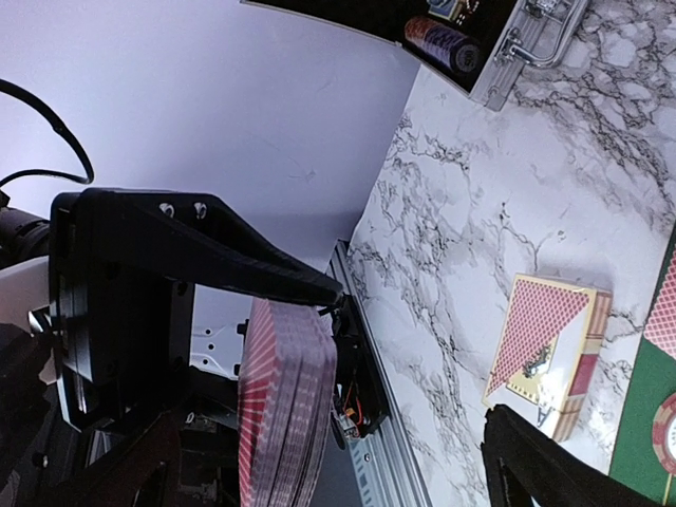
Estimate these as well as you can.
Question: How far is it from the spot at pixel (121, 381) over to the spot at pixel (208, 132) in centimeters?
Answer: 42.0 centimeters.

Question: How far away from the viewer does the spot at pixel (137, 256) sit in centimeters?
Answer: 9.9 centimeters.

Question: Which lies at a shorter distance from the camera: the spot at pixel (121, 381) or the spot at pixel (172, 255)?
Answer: The spot at pixel (172, 255).

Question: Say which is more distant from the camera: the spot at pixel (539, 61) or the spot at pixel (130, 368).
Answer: The spot at pixel (539, 61).

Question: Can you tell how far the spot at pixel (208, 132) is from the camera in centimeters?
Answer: 47.2 centimeters.

